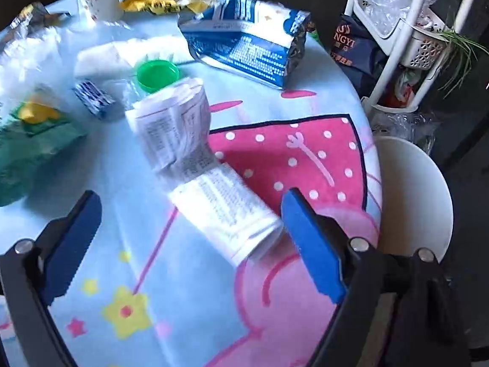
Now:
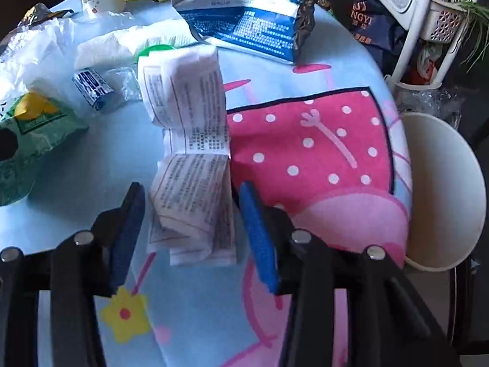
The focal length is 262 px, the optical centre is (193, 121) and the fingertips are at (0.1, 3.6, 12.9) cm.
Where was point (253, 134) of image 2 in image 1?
[244, 151]
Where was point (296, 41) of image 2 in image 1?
[287, 68]
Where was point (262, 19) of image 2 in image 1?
[258, 46]
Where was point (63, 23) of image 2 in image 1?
[61, 34]
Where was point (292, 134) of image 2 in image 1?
[279, 154]
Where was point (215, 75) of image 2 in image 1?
[204, 106]
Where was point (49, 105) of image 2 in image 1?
[53, 111]
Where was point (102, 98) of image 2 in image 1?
[105, 108]
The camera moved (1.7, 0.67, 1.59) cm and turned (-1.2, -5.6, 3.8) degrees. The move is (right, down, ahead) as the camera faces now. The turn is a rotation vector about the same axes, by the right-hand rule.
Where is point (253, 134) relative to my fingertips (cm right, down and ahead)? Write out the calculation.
In image 1: (244, 151)
Lens distortion: small
With the camera's turn undone = (244, 151) rotated by (1.2, 5.6, -3.8) degrees = (273, 142)
Shift in x = 273 - 253 = 20 px
Pixels from centre = 273 - 193 = 80 px
Depth = (focal length × move right - pixels from centre × move ahead) / shift = (262 × 1.7 - 80 × 1.59) / 20 = (445.4 - 127.2) / 20 = 318.2 / 20 = 15.9 cm
Right of the camera = (x - centre x) × depth / focal length = (253 - 193) × 15.9 / 262 = 3.6 cm
Down from the camera = (y - centre y) × depth / focal length = (134 - 121) × 15.9 / 262 = 0.8 cm
From the fingertips = (right, down, depth) - fingertips = (3.6, 0.8, 15.9) - (0.1, 3.6, 12.9) = (3.5, -2.8, 3.0) cm
If I closed now, would that point be between the fingertips? no
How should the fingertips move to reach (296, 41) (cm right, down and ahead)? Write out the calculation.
In image 1: (287, 68)
Lens distortion: too large to triangulate
Estimated depth ≈ 17.9 cm
Right of the camera ≈ 7.8 cm
Down from the camera ≈ -6.0 cm
From the fingertips = (right, down, depth) - fingertips = (7.8, -6.0, 17.9) - (0.1, 3.6, 12.9) = (7.7, -9.6, 5.0) cm
If I closed now, would that point be between the fingertips? no
